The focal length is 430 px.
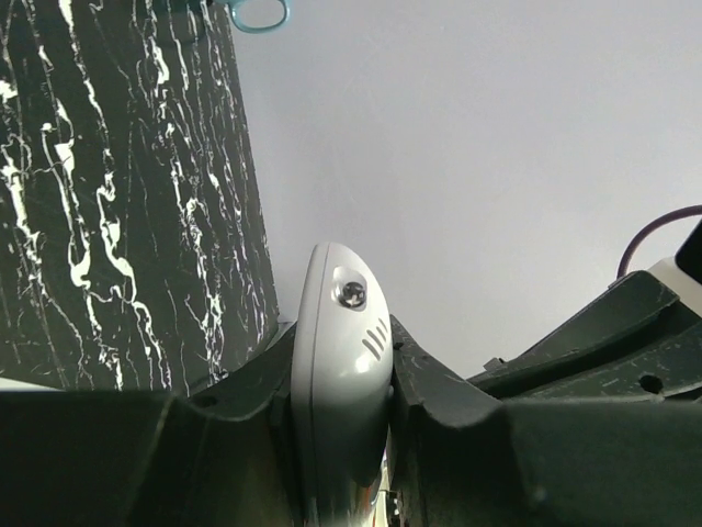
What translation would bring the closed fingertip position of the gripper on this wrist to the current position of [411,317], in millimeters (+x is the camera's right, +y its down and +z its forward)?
(112, 74, 649)

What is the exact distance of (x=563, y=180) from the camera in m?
0.72

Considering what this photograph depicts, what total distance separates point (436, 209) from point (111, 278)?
0.56 meters

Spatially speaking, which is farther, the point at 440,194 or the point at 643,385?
the point at 440,194

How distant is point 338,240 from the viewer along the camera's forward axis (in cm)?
77.2

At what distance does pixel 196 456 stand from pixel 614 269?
859mm

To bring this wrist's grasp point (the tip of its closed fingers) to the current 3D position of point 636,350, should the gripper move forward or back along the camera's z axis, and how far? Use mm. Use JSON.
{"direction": "forward", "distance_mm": 31}

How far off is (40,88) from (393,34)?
56.7 cm

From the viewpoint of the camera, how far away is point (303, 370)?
7.7 centimetres

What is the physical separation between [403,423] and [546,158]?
29.23 inches

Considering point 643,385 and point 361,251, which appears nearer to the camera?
point 643,385

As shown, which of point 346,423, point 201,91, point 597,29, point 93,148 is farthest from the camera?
point 597,29

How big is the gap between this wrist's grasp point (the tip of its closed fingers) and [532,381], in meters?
0.08

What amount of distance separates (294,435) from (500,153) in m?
0.72

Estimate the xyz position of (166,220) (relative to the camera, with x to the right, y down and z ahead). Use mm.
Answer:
(-172, -44, 394)

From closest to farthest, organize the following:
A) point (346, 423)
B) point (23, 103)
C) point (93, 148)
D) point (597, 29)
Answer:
1. point (346, 423)
2. point (23, 103)
3. point (93, 148)
4. point (597, 29)

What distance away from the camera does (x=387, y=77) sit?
0.70m

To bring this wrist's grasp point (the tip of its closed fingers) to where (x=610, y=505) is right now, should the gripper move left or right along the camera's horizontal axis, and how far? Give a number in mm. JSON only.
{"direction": "right", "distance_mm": 20}

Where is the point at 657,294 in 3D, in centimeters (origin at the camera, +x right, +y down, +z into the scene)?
(13.9, 1.2, 19.3)

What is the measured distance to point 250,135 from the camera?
0.69 meters

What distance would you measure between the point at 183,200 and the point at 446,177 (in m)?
0.46

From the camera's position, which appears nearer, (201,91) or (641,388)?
(641,388)

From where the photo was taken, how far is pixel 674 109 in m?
0.68

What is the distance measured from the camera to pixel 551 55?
680 mm

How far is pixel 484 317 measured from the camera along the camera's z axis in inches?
31.13

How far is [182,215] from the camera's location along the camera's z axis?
1.398 ft

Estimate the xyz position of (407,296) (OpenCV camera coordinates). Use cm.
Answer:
(10.1, 5.4, 78.9)
